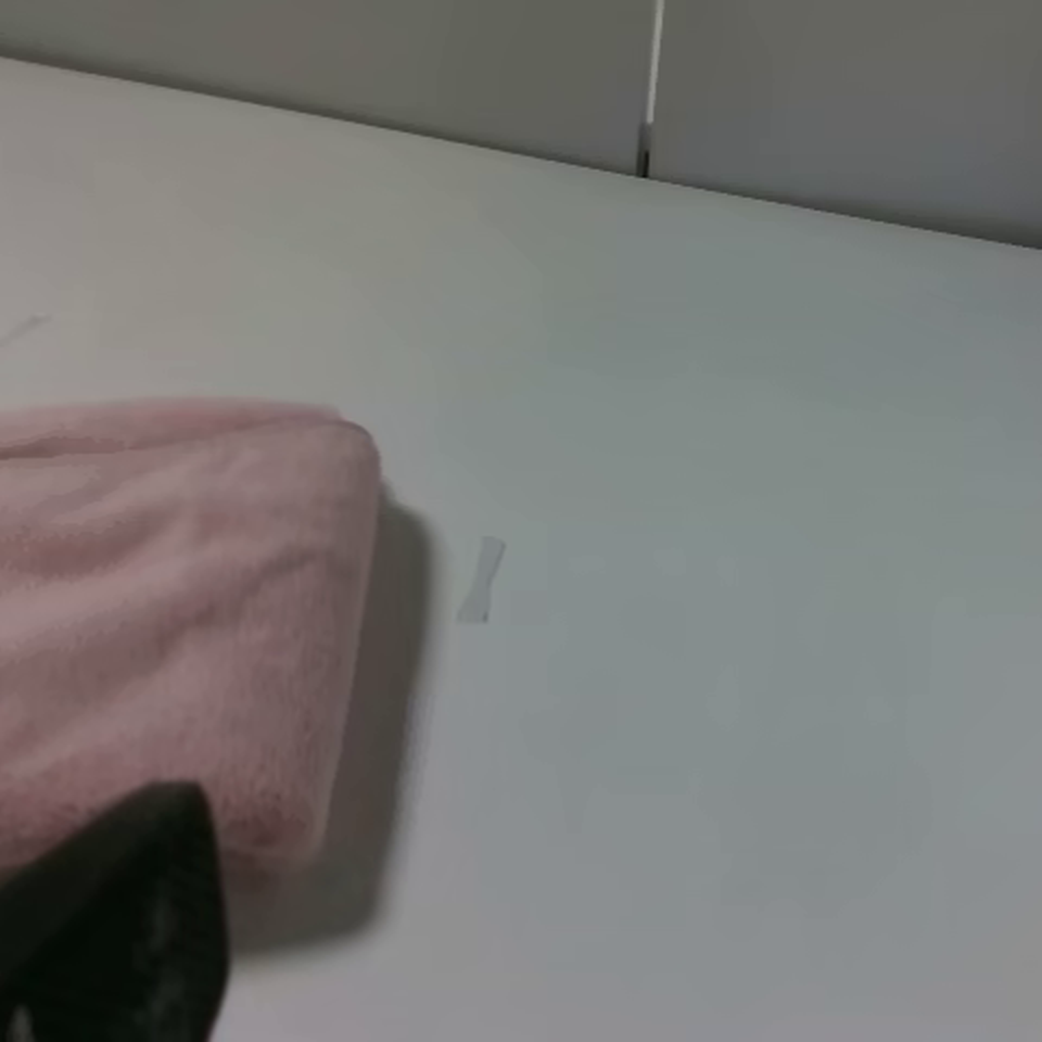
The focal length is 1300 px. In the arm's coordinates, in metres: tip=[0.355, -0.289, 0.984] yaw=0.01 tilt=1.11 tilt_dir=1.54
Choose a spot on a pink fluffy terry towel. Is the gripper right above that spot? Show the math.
Pink fluffy terry towel: at (113, 624)
Spot straight below the gripper: below the image
Offset right in the image ≈ -0.141 m
Offset up in the image ≈ 0.161 m
Image right, in the arm's axes = (cos(yaw), sin(yaw)) = (cos(0.01), sin(0.01)) = (1.000, 0.010)
Image up, in the arm's axes = (-sin(yaw), cos(yaw)) = (-0.010, 1.000)
Move = offset right · image right + offset up · image up = -0.141 · (1.000, 0.010) + 0.161 · (-0.010, 1.000) = (-0.143, 0.160) m
New position = tip + move = (0.355, -0.289) + (-0.143, 0.160) = (0.212, -0.129) m
Distance to move = √((-0.143)² + 0.160²) = 0.215 m
Lined up (within 0.02 m)? 0.215 ≥ 0.02, so no
